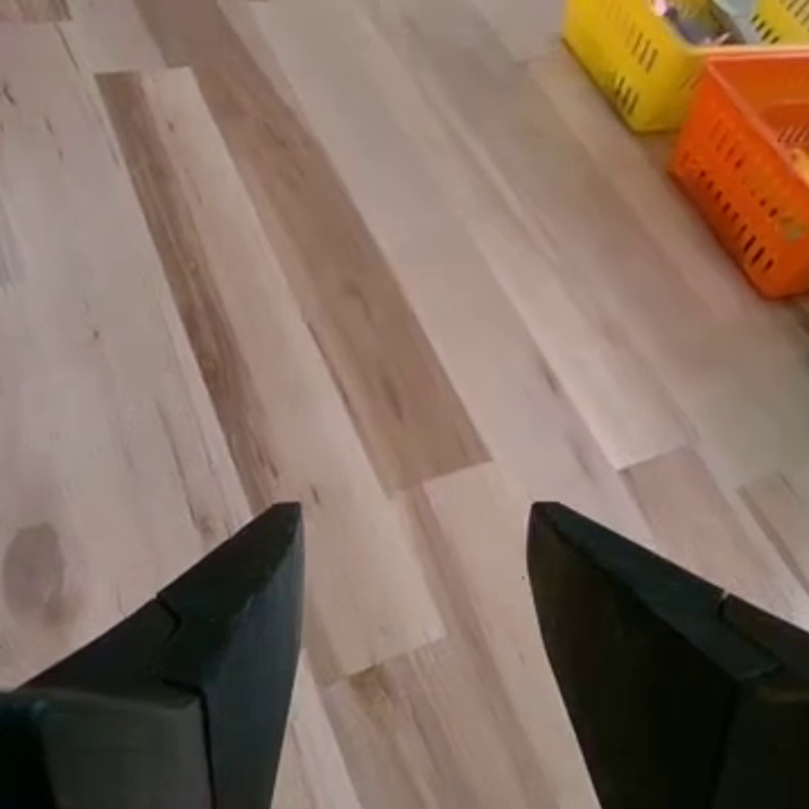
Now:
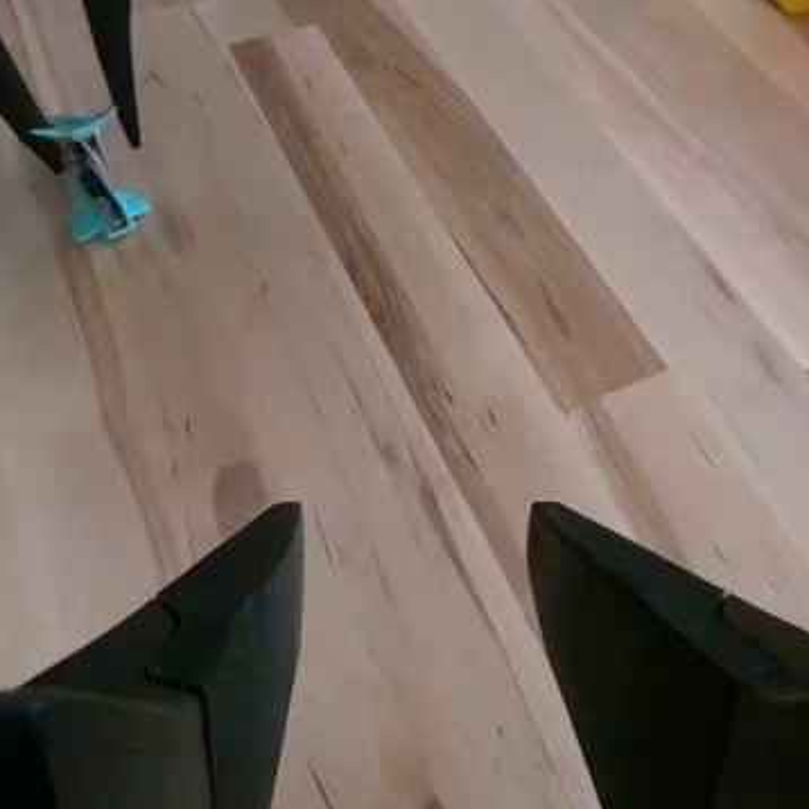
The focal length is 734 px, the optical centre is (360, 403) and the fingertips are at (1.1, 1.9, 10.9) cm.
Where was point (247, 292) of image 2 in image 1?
[76, 337]
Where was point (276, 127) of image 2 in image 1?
[132, 166]
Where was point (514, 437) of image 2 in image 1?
[335, 517]
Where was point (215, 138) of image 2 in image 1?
[64, 168]
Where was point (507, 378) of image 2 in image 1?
[336, 456]
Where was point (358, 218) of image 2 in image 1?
[204, 272]
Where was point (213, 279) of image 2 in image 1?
[39, 317]
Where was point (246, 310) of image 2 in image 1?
[70, 356]
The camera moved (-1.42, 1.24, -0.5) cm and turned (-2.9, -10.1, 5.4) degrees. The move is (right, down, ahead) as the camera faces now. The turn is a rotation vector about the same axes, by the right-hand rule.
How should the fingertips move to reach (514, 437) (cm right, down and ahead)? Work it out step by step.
Same point in image 1: (335, 517)
Lens distortion: small
Corrected for the turn = (335, 517) rotated by (2.9, 10.1, -5.4) degrees = (474, 476)
Disparity in x = 474 - 514 = -40 px
Pixels from centre = 474 - 360 = 114 px
Depth = (focal length * move right - pixels from centre * move ahead) / disparity = (734 * (-1.42) - 114 * (-0.5)) / (-40) = (-1042.28 - (-57)) / (-40) = -985.28 / (-40) = 24.6 cm
Right of the camera = (x - centre x) * depth / focal length = (514 - 360) * 24.6 / 734 = 5.2 cm
Down from the camera = (y - centre y) * depth / focal length = (437 - 403) * 24.6 / 734 = 1.1 cm
Offset = (right, down, depth) - fingertips = (5.2, 1.1, 24.6) - (1.1, 1.9, 10.9) = (4.1, -0.8, 13.7) cm
Would closing now pinch that exact spot? no
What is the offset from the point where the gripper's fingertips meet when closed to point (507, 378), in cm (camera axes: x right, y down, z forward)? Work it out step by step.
Same point in image 1: (336, 456)
Lens distortion: small
Corrected for the turn = (336, 456) rotated by (2.9, 10.1, -5.4) degrees = (469, 415)
Disparity in x = 469 - 507 = -38 px
Pixels from centre = 469 - 360 = 109 px
Depth = (focal length * move right - pixels from centre * move ahead) / disparity = (734 * (-1.42) - 109 * (-0.5)) / (-38) = (-1042.28 - (-54.5)) / (-38) = -987.78 / (-38) = 26.0 cm
Right of the camera = (x - centre x) * depth / focal length = (507 - 360) * 26.0 / 734 = 5.2 cm
Down from the camera = (y - centre y) * depth / focal length = (378 - 403) * 26.0 / 734 = -0.9 cm
Offset = (right, down, depth) - fingertips = (5.2, -0.9, 26.0) - (1.1, 1.9, 10.9) = (4.1, -2.8, 15.1) cm
Would closing now pinch that exact spot? no
